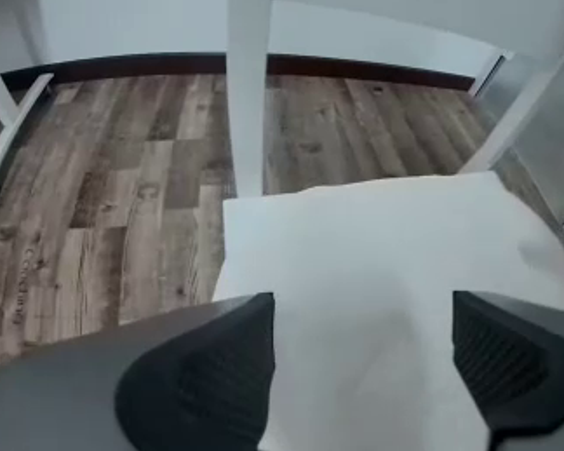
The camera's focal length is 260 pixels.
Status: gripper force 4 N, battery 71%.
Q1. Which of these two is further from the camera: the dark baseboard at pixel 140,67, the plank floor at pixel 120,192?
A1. the dark baseboard

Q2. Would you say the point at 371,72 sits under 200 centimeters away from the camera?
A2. yes

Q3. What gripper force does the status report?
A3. 4 N

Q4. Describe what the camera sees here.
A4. Two dark, ridged gripper fingers reach in from the lower left and lower right over a plain white surface. Beyond it are a wood-look plank floor, some white posts or legs, and a pale wall with a dark strip along its base.

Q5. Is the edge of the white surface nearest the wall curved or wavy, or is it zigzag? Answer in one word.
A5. Wavy

